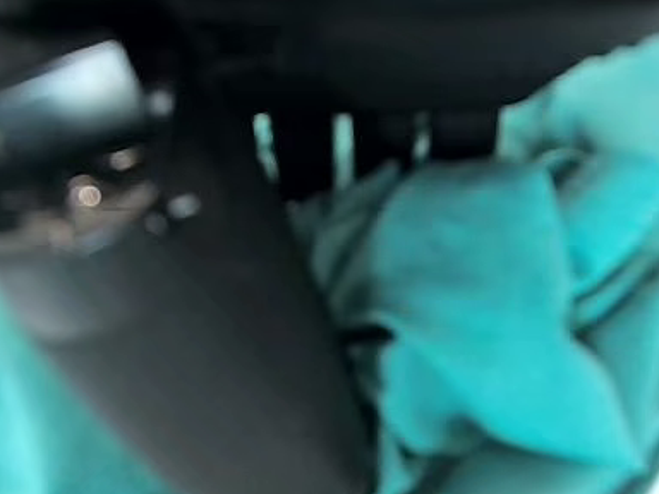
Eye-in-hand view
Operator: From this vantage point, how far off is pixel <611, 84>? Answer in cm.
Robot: 12.1
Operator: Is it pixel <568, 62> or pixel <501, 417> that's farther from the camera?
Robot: pixel <501, 417>
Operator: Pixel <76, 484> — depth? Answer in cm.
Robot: 9.6
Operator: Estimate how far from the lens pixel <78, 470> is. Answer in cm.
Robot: 9.6
